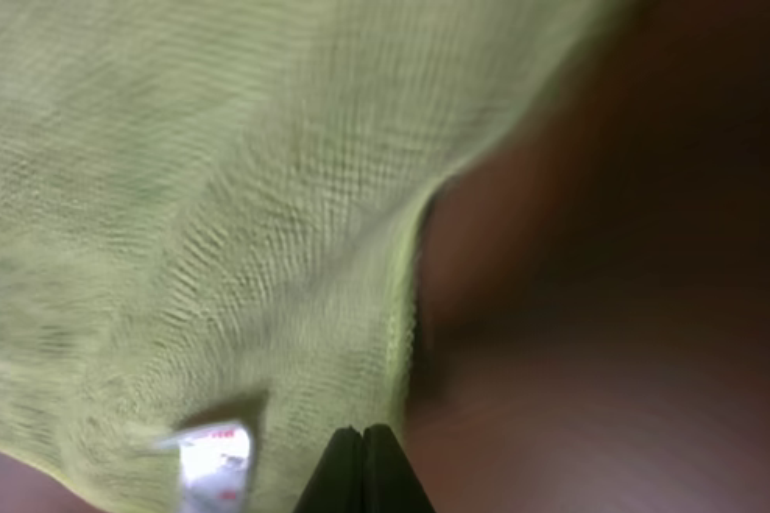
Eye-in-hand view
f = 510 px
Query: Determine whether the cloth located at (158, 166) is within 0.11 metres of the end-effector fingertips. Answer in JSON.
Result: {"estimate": true}
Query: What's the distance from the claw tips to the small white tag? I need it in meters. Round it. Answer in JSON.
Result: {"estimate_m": 0.07}
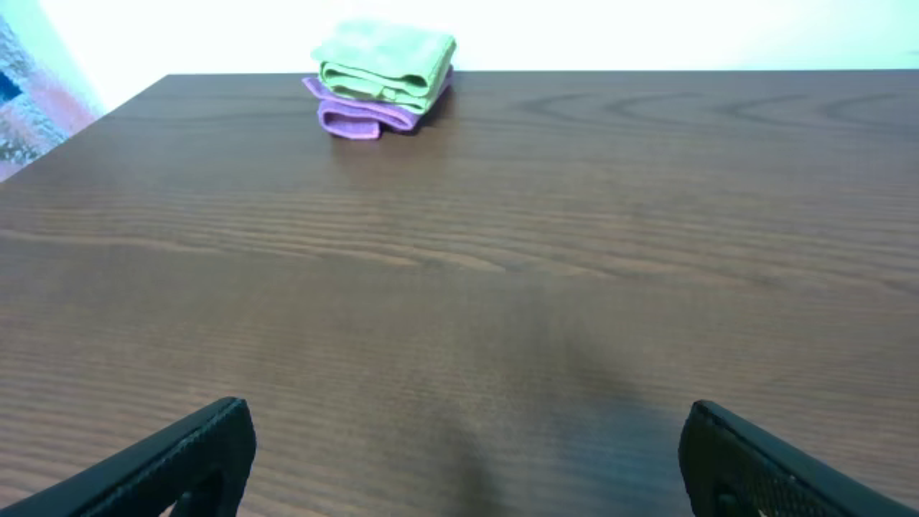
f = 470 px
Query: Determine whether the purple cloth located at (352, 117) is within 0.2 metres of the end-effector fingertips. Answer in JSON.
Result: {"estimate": false}
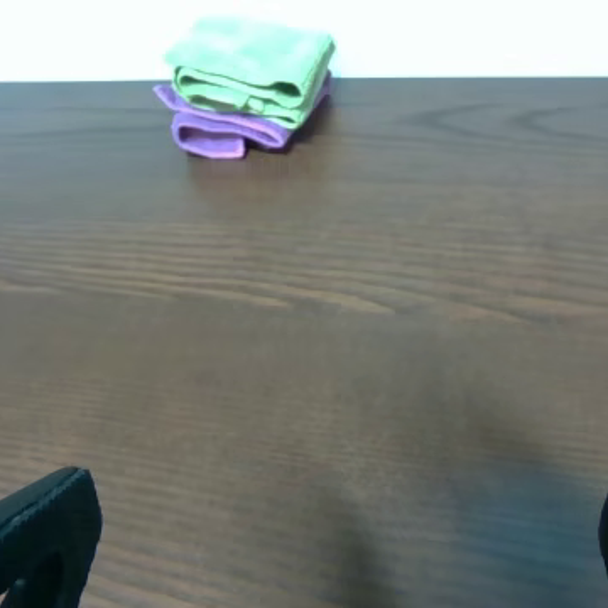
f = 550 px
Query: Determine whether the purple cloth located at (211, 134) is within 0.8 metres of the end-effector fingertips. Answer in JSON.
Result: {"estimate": true}
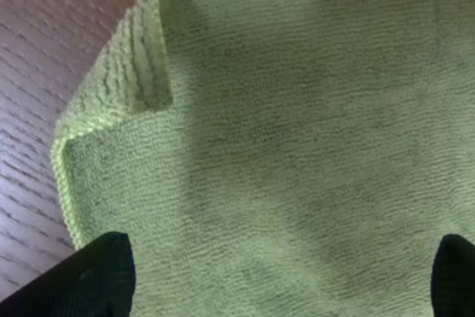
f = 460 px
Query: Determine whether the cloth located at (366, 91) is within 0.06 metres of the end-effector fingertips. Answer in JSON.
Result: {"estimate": false}
